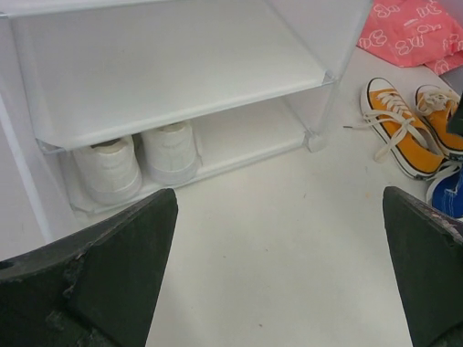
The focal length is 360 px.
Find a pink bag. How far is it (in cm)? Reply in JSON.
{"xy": [408, 31], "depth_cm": 85.5}
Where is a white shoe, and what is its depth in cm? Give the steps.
Location: (108, 166)
Endpoints: (82, 180), (138, 165)
Size in the image = √((138 − 82)² + (180 − 165)²) = 58 px
True size ≈ 7.3 cm
Depth = focal length × true size / size in the image = 360 × 7.3 / 58 = 45.3 cm
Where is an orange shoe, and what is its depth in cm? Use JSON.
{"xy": [408, 139], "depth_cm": 65.0}
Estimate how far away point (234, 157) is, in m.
0.609
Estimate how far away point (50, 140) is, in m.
0.392
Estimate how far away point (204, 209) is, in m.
0.545
